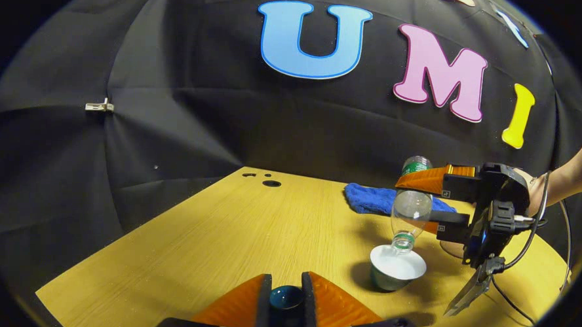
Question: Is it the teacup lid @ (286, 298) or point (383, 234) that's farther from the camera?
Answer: point (383, 234)

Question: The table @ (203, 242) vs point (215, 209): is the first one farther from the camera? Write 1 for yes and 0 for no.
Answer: 0

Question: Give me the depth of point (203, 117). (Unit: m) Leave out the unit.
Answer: 0.647

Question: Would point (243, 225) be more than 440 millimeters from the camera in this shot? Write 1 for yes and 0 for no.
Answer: 0

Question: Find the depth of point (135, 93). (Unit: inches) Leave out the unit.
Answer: 20.1

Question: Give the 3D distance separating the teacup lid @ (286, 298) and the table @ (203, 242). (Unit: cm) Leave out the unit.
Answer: 21.5

